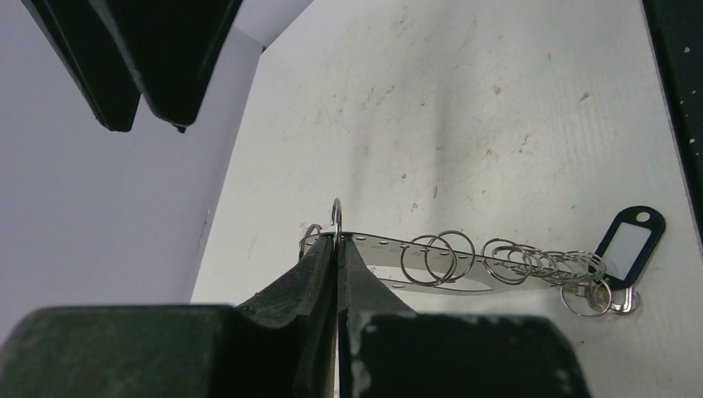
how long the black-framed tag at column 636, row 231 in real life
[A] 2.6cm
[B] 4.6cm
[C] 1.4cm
B

